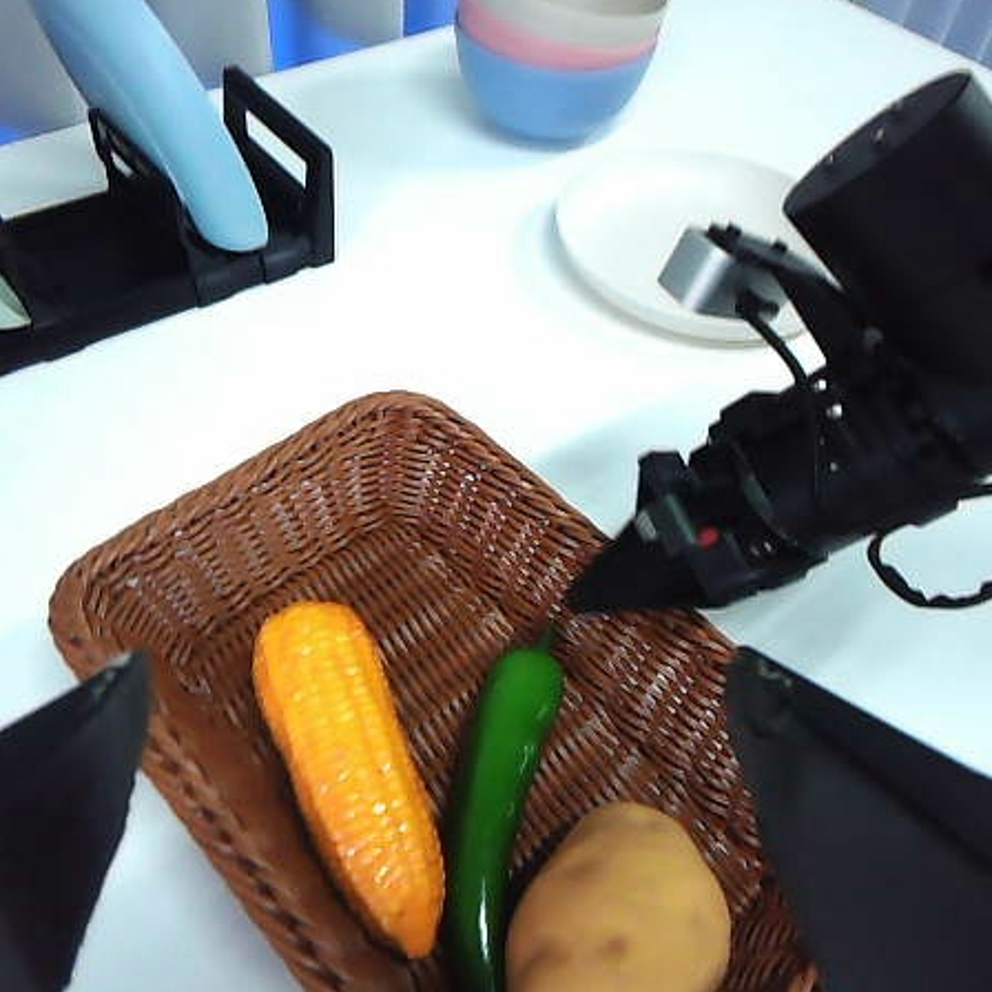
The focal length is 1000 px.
### If a tracker's offset is estimated x minus true x (rightward positive), and it put the estimate on the glossy orange-yellow plastic corn cob near 353,771 when the truth was the smooth oval tan-brown toy potato near 623,922, is the offset negative or positive?
Negative.

### Suppose the picture is spun 180°: on which side of the glossy orange-yellow plastic corn cob near 353,771 does the smooth oval tan-brown toy potato near 623,922 land, right or left?
Left.

